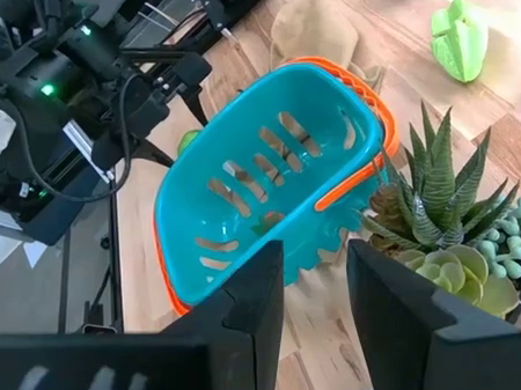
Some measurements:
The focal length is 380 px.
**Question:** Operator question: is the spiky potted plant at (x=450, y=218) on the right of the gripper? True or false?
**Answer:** True

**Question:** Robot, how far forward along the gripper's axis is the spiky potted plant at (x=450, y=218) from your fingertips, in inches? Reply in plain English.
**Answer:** To be level with the spiky potted plant at (x=450, y=218), the gripper must still advance 3.8 in.

